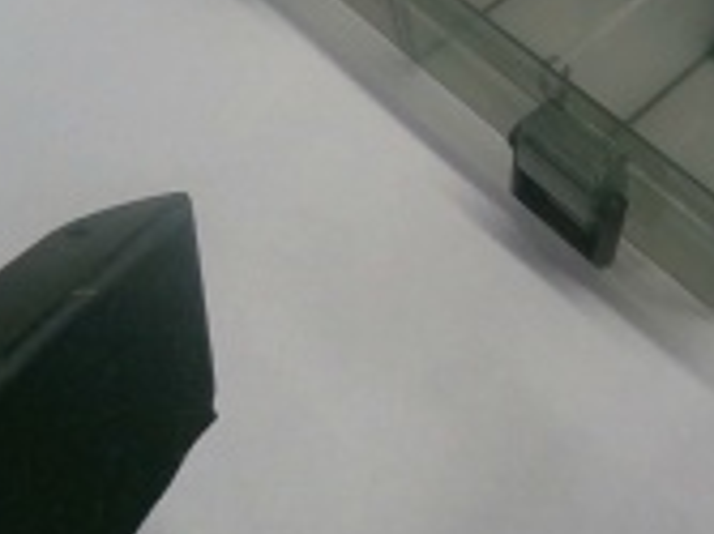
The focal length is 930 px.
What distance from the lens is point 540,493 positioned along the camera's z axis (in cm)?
17.5

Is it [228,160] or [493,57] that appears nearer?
[493,57]

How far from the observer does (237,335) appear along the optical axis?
0.661 feet

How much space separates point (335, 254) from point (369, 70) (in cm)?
4.9

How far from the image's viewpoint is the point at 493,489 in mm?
177

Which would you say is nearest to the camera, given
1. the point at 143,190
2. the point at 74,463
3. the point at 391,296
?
the point at 74,463

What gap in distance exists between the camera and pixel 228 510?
0.185 m

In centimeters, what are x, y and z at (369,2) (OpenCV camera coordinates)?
(0.3, -6.1, 21.6)

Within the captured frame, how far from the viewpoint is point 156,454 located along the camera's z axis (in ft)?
0.290

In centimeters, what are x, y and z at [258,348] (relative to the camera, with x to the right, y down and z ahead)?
(-1.9, 1.6, 19.9)

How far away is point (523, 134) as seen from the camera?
17.4 centimetres

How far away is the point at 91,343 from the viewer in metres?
0.078

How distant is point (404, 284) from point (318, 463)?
40 millimetres

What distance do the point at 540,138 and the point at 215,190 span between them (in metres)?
0.080

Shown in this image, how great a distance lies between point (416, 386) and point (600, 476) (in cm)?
4.0

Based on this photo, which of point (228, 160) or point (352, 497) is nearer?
point (352, 497)

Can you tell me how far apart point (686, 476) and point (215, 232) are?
0.365ft

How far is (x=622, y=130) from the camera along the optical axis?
0.157 m

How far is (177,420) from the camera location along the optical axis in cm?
9.2

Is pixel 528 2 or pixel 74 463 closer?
pixel 74 463

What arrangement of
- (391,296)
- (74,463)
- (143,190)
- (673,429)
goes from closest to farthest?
(74,463) < (673,429) < (391,296) < (143,190)

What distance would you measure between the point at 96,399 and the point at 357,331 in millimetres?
119

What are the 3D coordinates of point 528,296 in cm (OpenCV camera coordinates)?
(3.6, 0.6, 19.3)
